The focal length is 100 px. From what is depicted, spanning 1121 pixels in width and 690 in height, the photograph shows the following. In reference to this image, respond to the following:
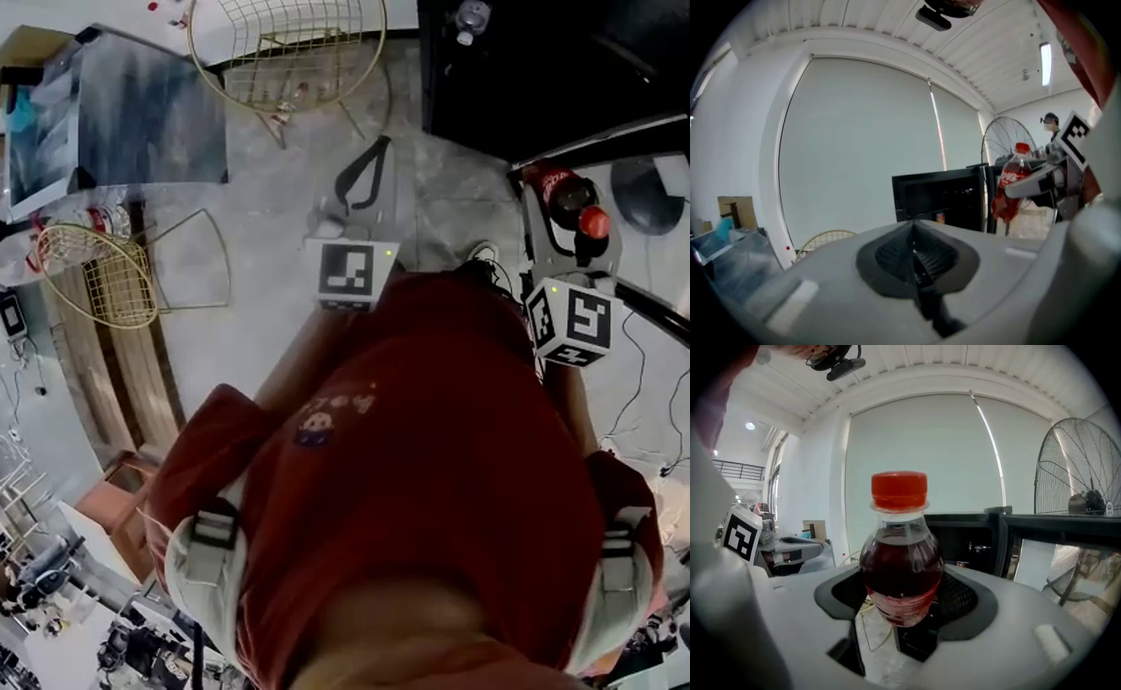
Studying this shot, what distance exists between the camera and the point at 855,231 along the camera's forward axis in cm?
75.4

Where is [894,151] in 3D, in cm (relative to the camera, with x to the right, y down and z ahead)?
(-15.7, -19.9, 100.1)

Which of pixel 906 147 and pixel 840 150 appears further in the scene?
pixel 906 147

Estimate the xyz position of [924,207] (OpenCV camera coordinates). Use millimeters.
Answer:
(94, 242, 650)

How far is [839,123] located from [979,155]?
242.6cm

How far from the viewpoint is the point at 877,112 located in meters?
0.934

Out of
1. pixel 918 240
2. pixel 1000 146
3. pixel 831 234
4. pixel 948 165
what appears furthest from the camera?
pixel 1000 146

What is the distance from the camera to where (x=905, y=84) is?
3.758ft

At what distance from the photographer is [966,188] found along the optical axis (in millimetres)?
437

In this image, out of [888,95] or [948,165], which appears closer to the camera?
[888,95]

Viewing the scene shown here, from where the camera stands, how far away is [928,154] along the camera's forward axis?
1.219 metres

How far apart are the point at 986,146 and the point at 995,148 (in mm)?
278

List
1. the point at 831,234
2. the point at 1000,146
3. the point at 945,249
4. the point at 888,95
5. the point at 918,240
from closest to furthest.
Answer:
the point at 945,249 < the point at 918,240 < the point at 831,234 < the point at 888,95 < the point at 1000,146

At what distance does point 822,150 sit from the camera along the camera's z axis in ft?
2.206

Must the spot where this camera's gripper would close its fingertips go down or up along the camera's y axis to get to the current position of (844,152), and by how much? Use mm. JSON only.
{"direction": "up", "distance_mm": 209}

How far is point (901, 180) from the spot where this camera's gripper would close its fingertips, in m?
0.216

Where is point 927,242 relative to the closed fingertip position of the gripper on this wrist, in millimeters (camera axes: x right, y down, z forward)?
(8, 12, -29)

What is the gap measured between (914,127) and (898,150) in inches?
14.49

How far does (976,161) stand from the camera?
6.056 ft

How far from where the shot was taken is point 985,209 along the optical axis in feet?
1.216

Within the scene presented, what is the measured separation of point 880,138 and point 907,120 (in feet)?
1.356

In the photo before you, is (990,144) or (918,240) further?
(990,144)

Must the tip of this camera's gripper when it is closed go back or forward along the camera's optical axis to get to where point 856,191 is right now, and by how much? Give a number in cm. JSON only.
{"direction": "forward", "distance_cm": 68.7}

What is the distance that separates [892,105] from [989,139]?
260.4 centimetres

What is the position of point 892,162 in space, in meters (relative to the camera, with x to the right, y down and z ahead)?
(-0.173, -0.088, 0.981)

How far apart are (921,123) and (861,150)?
2.598 ft

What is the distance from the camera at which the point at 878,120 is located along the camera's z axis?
93.8 cm
